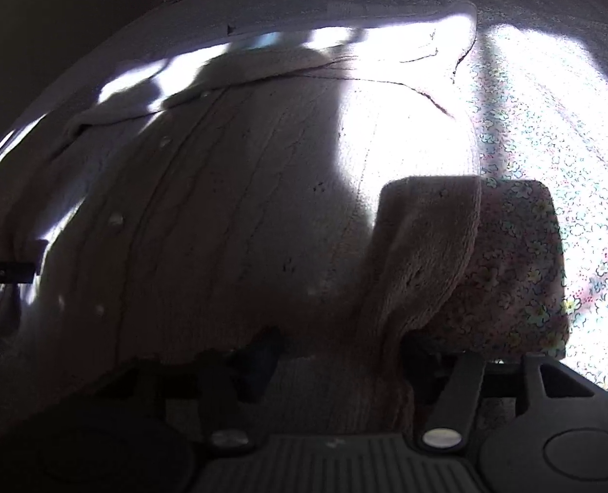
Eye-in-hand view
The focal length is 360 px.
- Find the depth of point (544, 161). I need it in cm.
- That's 15.4 centimetres.
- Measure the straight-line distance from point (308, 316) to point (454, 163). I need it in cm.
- Roughly 10.5 centimetres in a straight line.
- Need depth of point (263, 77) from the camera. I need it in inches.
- Approximately 10.6 inches.
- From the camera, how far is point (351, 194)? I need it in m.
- It's 0.174 metres away.
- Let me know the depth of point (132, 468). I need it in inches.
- 1.8 inches from the camera.
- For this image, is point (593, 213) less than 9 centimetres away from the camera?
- no
